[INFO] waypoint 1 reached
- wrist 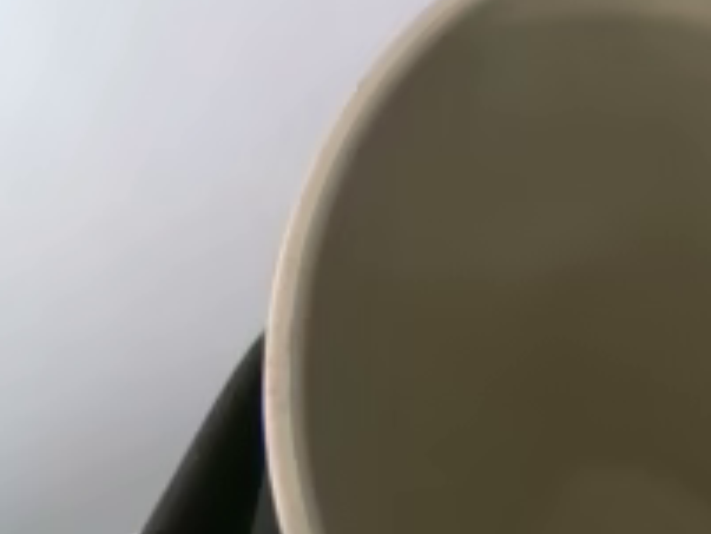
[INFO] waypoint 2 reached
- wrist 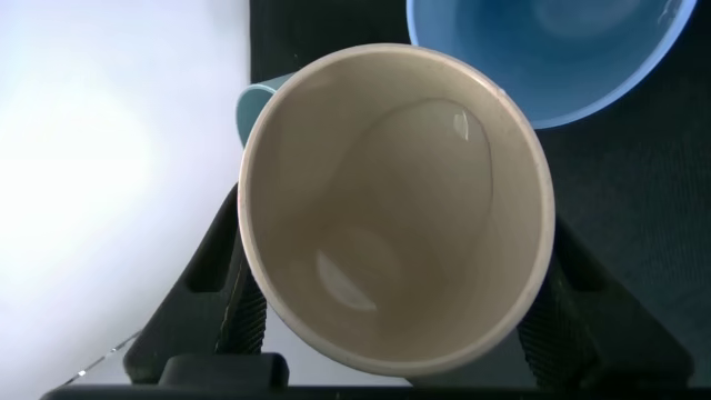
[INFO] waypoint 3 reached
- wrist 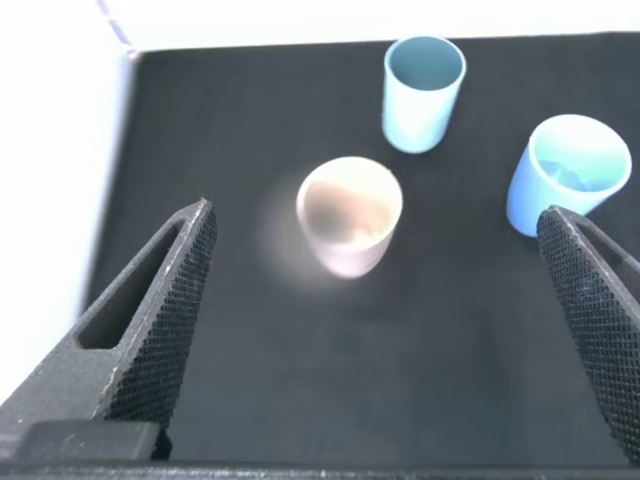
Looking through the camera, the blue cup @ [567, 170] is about 383 millimetres away.
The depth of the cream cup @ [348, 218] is 412 millimetres.
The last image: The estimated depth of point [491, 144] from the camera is 461 millimetres.
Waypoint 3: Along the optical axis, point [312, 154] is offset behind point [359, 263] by 117 millimetres.
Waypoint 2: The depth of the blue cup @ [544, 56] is 182 millimetres.
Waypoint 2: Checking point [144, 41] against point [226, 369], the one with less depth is point [226, 369].
